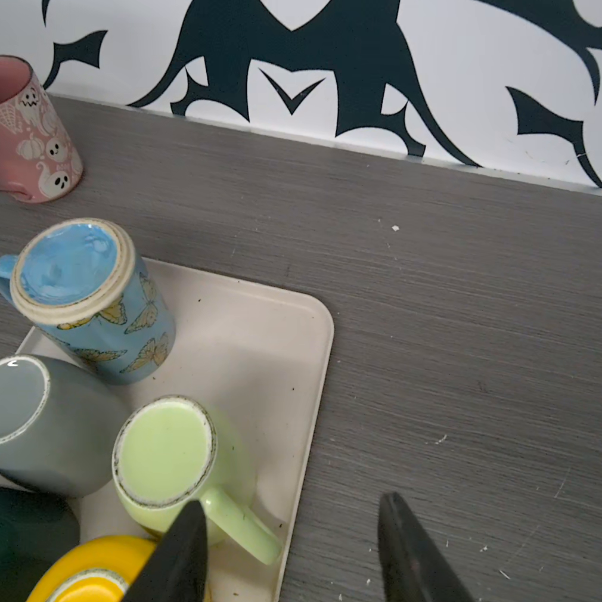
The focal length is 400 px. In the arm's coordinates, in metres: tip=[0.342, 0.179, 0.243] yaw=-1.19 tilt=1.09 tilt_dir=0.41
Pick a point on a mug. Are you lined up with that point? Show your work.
Mug: pixel (10, 126)
Spot straight below the gripper: (319, 565)
Offset right in the picture ≈ -0.290 m
Offset up in the picture ≈ 0.320 m
Picture right, in the arm's axes = (cos(yaw), sin(yaw)) = (cos(-1.19), sin(-1.19)) = (0.372, -0.928)
Picture up, in the arm's axes = (-sin(yaw), cos(yaw)) = (0.928, 0.372)
Move = offset right * picture right + offset up * picture up = -0.290 * (0.372, -0.928) + 0.320 * (0.928, 0.372) = (0.189, 0.388) m
New position = tip + move = (0.342, 0.179) + (0.189, 0.388) = (0.531, 0.567) m
Distance to move = sqrt(0.189^2 + 0.388^2) = 0.432 m
Lined up (within 0.02 m)? 0.432 >= 0.02, so no
